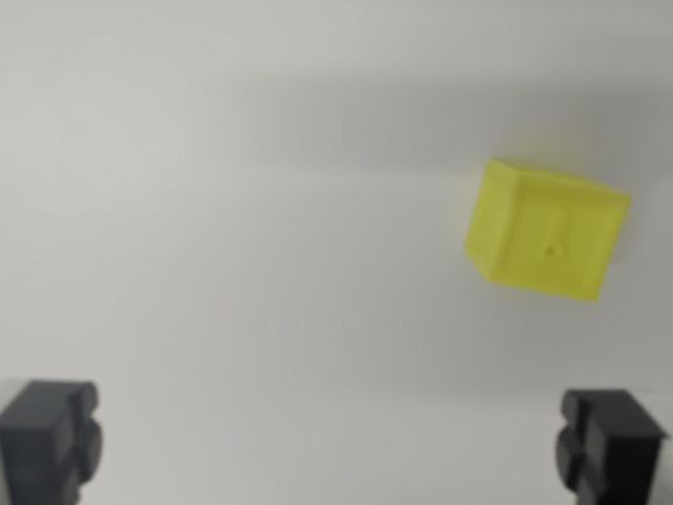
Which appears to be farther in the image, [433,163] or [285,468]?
[285,468]

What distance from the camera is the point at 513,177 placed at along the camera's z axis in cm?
27.1

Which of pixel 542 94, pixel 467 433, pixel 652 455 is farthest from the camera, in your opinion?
pixel 467 433

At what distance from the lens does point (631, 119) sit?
12.39 inches

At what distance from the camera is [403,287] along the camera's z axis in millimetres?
337

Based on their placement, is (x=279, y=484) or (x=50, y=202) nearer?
(x=50, y=202)

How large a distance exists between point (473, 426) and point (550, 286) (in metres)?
0.120

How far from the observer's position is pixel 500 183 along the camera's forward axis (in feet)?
0.945

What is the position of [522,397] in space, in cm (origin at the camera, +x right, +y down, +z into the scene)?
(11.2, 8.8, 35.7)

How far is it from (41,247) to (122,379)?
0.291 feet

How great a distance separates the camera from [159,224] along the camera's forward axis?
324mm

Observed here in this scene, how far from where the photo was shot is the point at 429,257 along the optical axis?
1.092 feet

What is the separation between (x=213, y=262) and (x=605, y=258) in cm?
20.3

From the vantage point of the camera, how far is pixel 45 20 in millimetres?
295

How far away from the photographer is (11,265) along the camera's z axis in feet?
1.074

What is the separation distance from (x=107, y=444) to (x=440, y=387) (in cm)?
20.4

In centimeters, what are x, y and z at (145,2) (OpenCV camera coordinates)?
(-9.6, -12.5, 29.4)

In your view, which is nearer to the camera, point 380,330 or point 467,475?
point 380,330

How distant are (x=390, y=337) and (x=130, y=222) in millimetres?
161

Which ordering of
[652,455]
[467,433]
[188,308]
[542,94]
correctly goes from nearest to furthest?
[652,455]
[542,94]
[188,308]
[467,433]

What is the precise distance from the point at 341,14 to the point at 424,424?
240 mm

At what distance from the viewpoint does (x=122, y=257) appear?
12.93 inches

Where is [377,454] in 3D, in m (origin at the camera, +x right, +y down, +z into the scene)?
(0.025, 0.125, 0.365)
